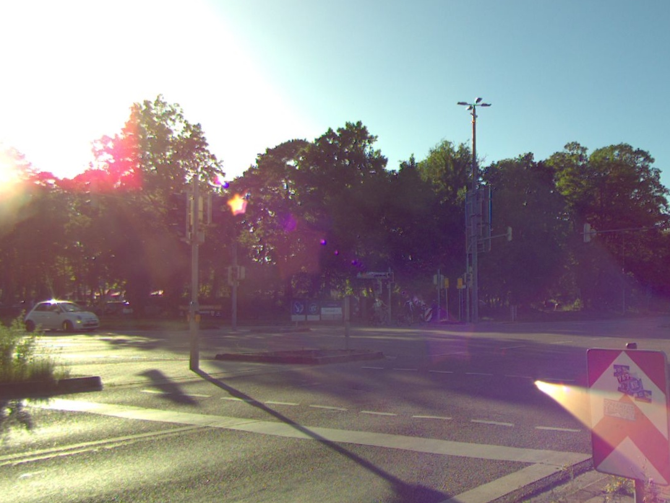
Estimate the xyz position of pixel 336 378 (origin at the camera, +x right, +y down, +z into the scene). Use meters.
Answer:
(0.04, 1.93, 9.59)

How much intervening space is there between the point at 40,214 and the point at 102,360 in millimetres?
67027

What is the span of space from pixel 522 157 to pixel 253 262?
33533 millimetres

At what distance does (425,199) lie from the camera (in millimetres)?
55516

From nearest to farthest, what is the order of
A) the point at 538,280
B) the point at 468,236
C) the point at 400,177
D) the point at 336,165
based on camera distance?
the point at 468,236 → the point at 400,177 → the point at 336,165 → the point at 538,280

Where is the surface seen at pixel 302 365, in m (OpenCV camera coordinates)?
(-0.58, 2.05, 11.44)

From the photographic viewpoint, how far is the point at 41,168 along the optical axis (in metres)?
76.7

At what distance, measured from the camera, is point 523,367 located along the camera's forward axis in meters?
11.0

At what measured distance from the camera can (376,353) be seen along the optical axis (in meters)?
13.4

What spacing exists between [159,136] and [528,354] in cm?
4108

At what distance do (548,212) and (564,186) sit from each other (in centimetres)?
561

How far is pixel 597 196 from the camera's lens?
71.6 metres

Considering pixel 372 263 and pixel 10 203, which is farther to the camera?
pixel 10 203

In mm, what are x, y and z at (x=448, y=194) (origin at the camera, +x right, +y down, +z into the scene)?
(11015, -5229, 58018)

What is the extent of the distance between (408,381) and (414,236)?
4489cm

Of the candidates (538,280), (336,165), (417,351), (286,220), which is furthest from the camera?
(538,280)

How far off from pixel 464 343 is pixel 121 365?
28.8ft

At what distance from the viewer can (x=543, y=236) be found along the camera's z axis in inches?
2611

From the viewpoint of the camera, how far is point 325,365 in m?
11.5

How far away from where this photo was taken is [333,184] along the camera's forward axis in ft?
202

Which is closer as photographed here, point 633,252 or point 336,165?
point 336,165

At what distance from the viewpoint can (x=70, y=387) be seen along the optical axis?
8.65m

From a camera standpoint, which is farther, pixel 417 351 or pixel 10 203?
pixel 10 203
